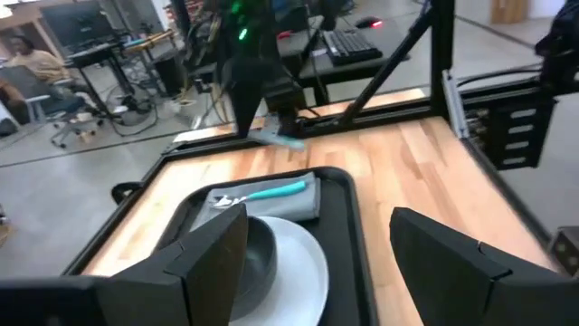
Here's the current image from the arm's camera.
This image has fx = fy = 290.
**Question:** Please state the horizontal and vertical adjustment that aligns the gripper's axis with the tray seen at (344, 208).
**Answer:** right by 7.6 centimetres, then down by 18.2 centimetres

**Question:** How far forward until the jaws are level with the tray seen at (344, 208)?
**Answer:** approx. 34.5 centimetres

